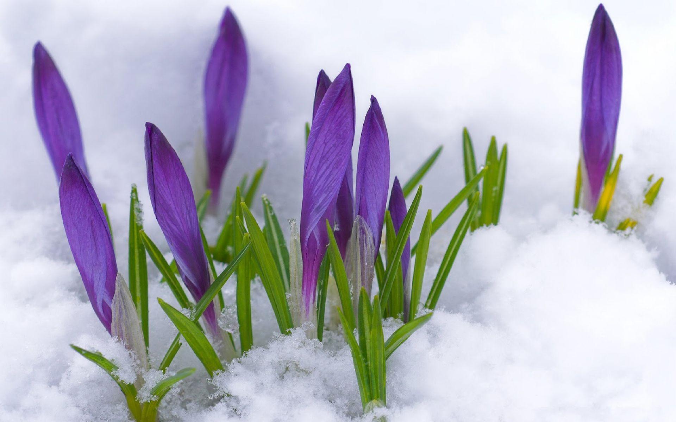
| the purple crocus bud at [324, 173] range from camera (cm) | 20.1 |
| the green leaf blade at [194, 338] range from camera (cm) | 21.2 |
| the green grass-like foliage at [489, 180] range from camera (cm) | 27.2 |
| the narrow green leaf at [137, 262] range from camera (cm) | 23.1 |
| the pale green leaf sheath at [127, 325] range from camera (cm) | 21.1 |
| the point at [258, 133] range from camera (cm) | 34.0 |
